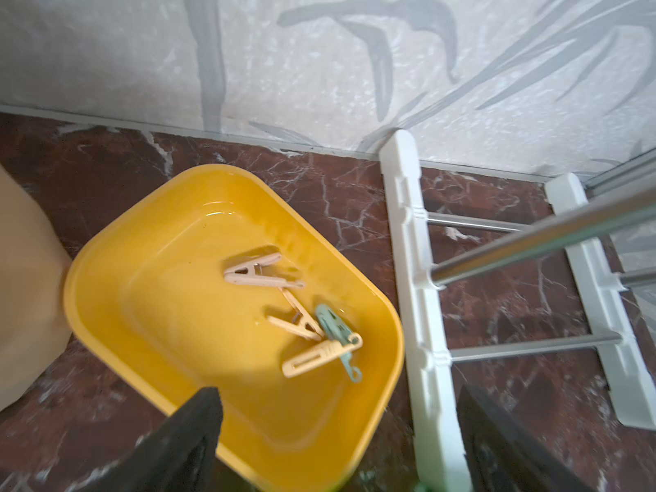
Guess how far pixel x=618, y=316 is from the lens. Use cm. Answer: about 41.3 centimetres
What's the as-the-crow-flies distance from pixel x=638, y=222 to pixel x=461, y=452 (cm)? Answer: about 23.1 centimetres
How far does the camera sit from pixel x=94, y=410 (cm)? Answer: about 22.0 centimetres
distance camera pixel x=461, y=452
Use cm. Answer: about 25.9 centimetres
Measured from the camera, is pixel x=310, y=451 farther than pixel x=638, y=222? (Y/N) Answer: Y
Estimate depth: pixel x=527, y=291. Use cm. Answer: about 41.9 centimetres
